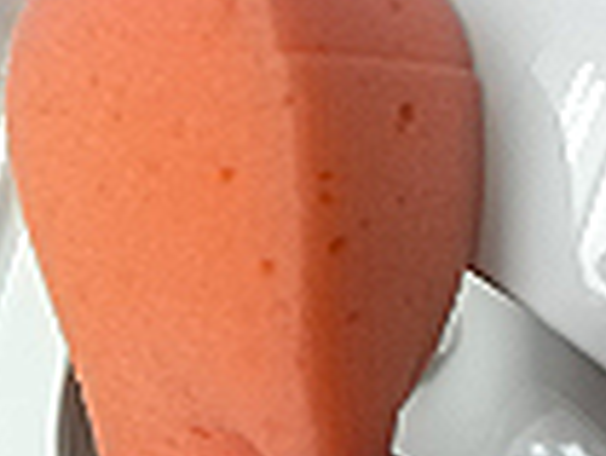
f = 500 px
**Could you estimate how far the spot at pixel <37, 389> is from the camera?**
25.0 centimetres.

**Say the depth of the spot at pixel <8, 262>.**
26.4 centimetres.

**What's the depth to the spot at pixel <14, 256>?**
26.3 centimetres.

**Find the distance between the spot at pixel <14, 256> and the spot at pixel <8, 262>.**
0.6 centimetres.

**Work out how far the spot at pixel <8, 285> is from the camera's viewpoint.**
26.4 centimetres.

